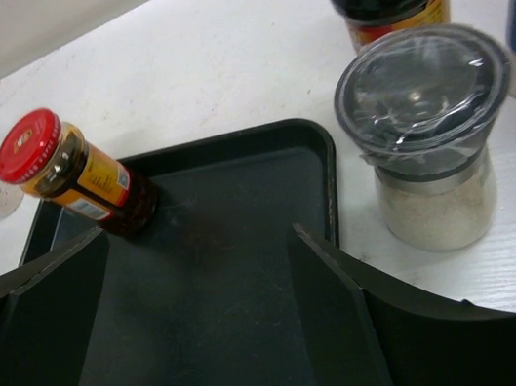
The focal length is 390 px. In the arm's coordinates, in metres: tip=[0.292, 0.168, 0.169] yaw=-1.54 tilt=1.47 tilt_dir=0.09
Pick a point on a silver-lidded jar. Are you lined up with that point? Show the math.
Silver-lidded jar: at (420, 96)
Spot straight below the gripper: (321, 316)
Offset right in the image: about 0.090 m
Offset up in the image: about 0.043 m
Image right, in the arm's axes = (cos(yaw), sin(yaw)) = (cos(-1.54), sin(-1.54)) = (0.031, -1.000)
Image up, in the arm's axes = (-sin(yaw), cos(yaw)) = (1.000, 0.031)
Move = offset right * image right + offset up * image up = 0.090 * (0.031, -1.000) + 0.043 * (1.000, 0.031) = (0.046, -0.089) m
Goal = tip + move = (0.292, 0.168) + (0.046, -0.089) = (0.338, 0.079) m
Length of the move = sqrt(0.046^2 + (-0.089)^2) = 0.100 m
Lined up (within 0.02 m)? 0.100 >= 0.02, so no
